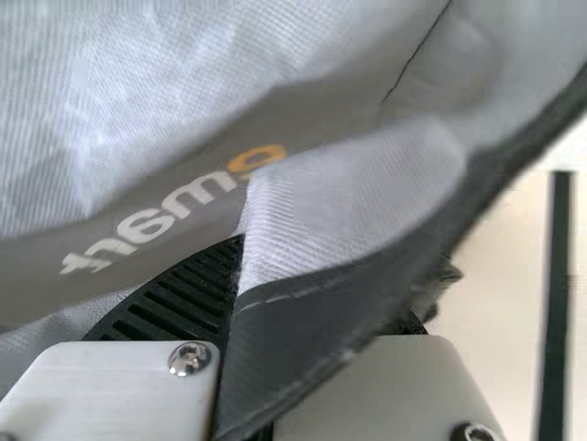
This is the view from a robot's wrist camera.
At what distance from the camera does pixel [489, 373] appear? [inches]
12.0 inches
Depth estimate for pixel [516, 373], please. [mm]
298 millimeters
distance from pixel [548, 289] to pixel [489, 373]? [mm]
93 millimeters
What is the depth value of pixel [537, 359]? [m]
0.297 meters
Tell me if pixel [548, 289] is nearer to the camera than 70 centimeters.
yep
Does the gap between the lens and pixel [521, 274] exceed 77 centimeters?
nope
